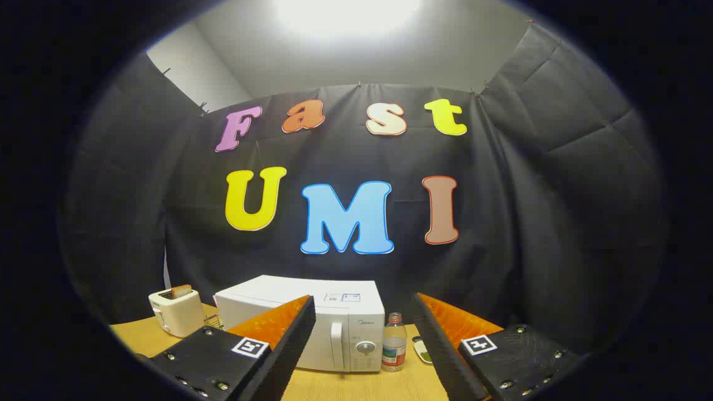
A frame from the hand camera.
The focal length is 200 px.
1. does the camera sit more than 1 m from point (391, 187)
No
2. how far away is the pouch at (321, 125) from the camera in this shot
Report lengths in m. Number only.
No pouch in view
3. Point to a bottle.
(394, 344)
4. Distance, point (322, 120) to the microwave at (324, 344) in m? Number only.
0.973
